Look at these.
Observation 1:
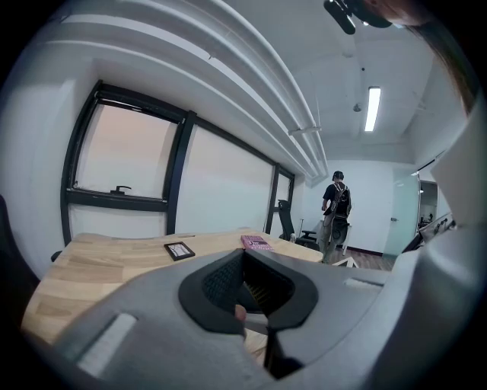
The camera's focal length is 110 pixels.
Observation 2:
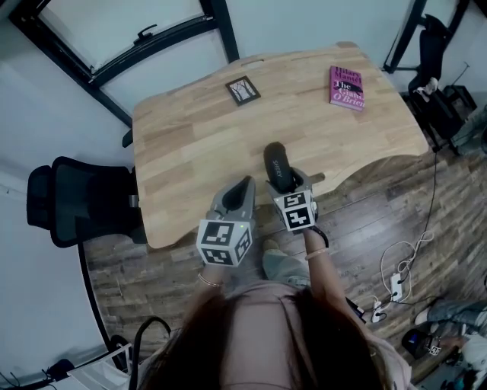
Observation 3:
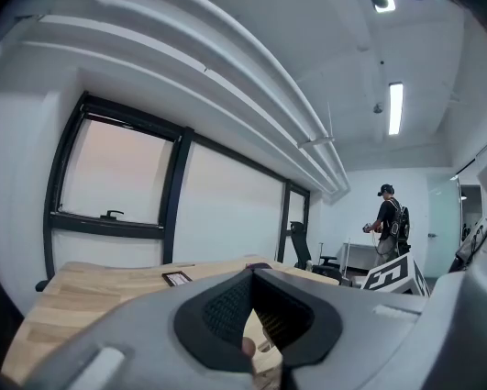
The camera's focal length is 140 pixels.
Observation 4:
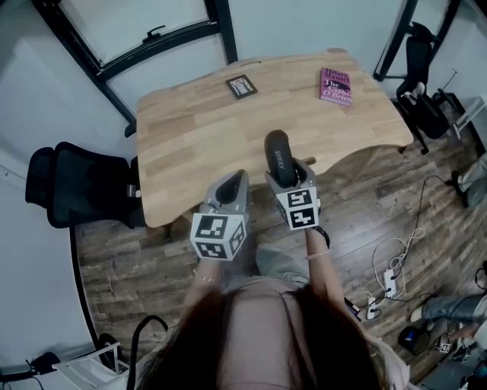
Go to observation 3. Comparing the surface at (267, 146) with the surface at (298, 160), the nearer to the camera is the surface at (267, 146).
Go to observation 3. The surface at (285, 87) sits 0.8 metres from the camera.
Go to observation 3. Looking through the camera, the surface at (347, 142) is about 3.1 metres away.
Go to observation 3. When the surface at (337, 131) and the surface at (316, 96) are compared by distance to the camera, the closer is the surface at (316, 96).
